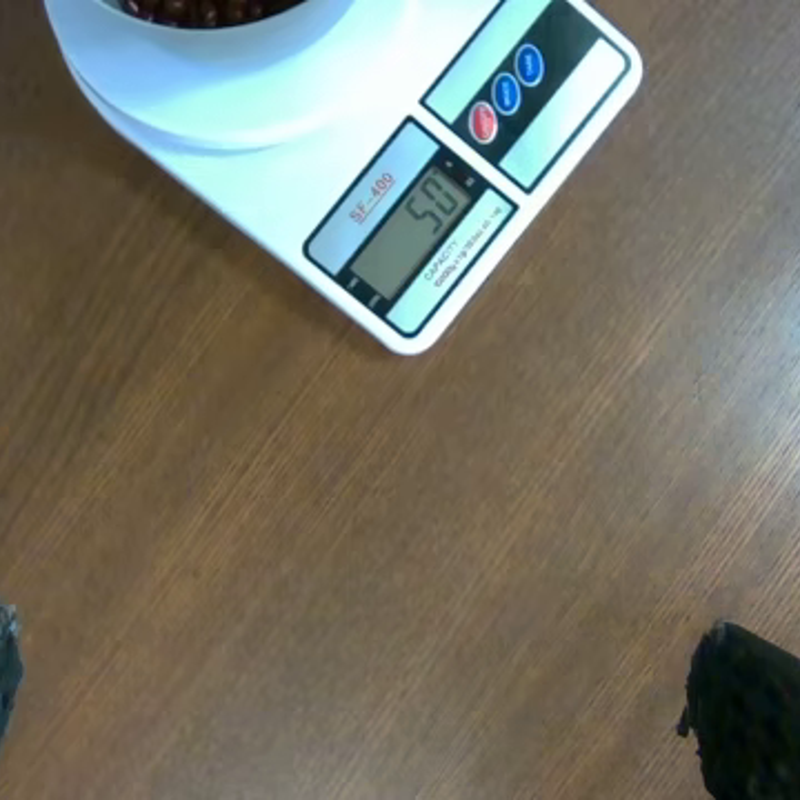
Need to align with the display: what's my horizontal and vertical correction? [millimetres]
right by 28, up by 18

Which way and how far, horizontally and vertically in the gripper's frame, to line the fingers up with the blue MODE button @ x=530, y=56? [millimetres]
right by 65, up by 70

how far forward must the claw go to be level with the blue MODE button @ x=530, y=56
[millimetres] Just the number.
240

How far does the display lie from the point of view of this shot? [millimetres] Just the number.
279

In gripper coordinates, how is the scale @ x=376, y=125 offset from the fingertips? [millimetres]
right by 5, up by 46, forward by 225

